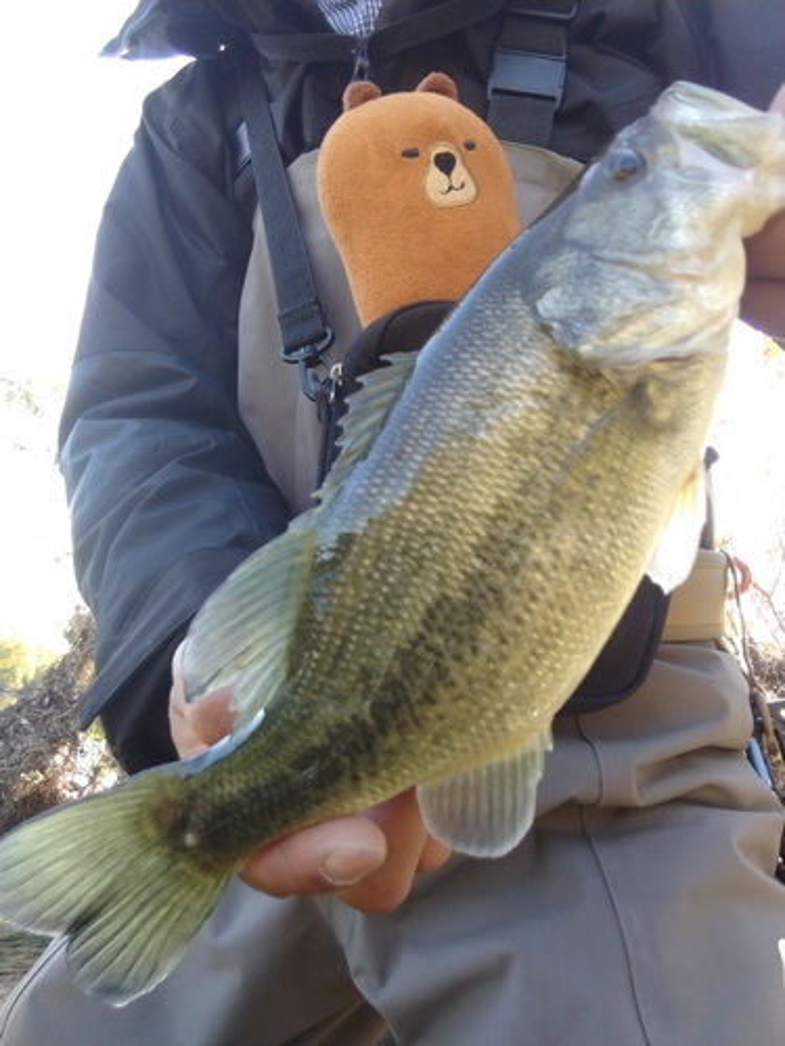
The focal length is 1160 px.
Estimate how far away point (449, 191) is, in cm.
70.2
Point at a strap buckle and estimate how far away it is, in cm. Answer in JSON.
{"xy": [528, 76], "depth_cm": 80.5}
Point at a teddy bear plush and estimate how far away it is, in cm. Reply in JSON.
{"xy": [413, 195], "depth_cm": 70.1}
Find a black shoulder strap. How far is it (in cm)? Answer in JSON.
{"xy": [283, 224], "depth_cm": 81.4}
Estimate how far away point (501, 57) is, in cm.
80.7
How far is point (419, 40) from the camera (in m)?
0.82
